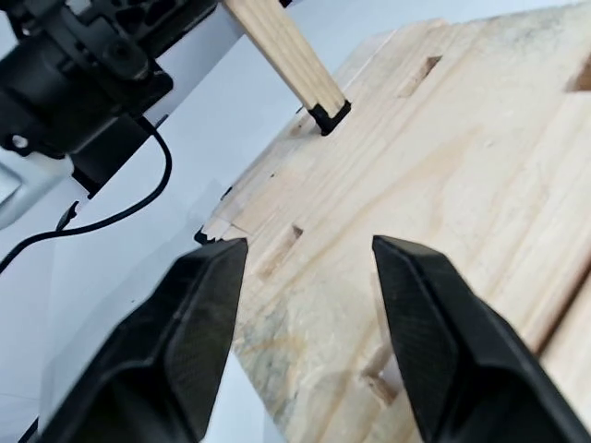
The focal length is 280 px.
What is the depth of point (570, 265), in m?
0.084
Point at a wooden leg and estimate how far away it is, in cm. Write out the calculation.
Position in the image: (277, 41)
Edge pixels: (274, 67), (307, 42)
Apparent size = √((307 − 274)² + (67 − 42)²) = 41 px
Actual size ≈ 2.7 cm
Distance from the camera = focal length × actual size ÷ apparent size = 280 × 2.7 ÷ 41 = 18.4 cm
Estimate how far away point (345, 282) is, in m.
0.121
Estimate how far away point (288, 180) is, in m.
0.194
